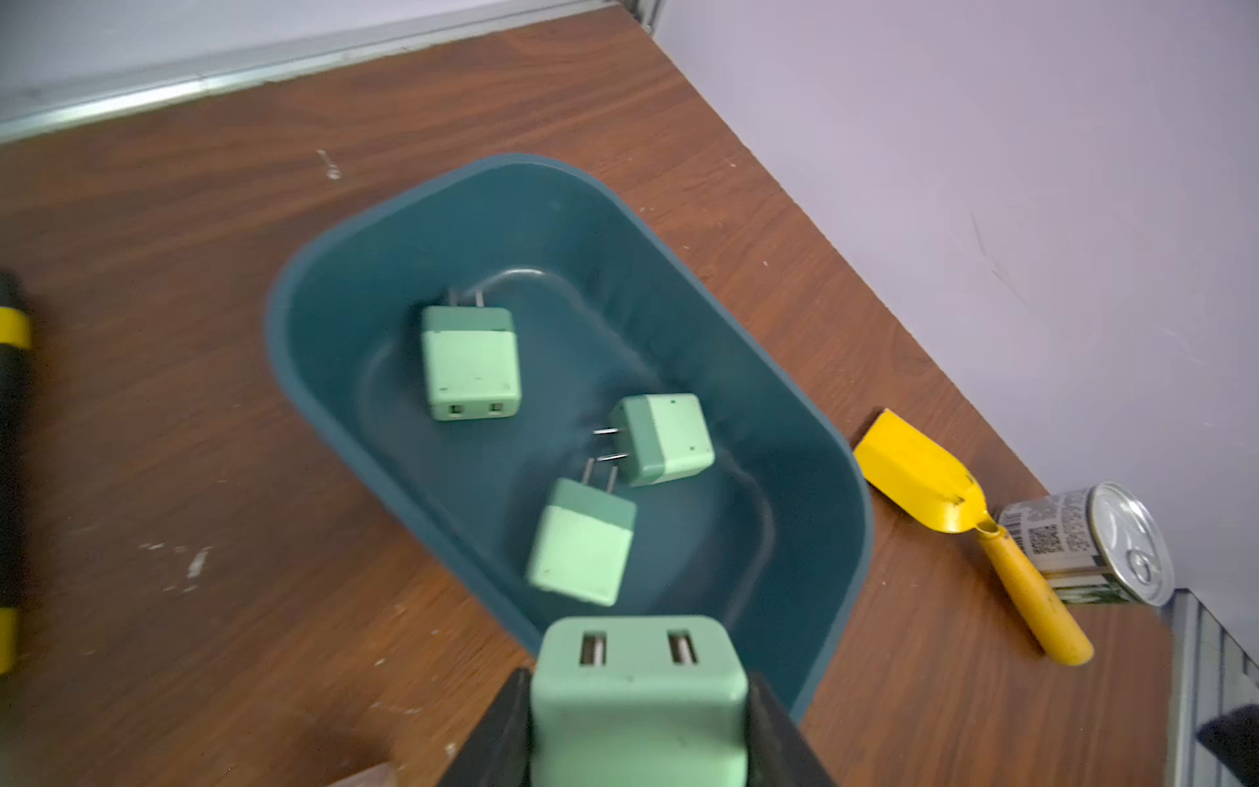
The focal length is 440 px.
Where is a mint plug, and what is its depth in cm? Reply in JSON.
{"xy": [636, 689], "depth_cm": 7.3}
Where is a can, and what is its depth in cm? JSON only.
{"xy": [1084, 545], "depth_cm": 29.3}
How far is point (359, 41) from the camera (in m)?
0.28
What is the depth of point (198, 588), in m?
0.17
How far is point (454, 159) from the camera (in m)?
0.27
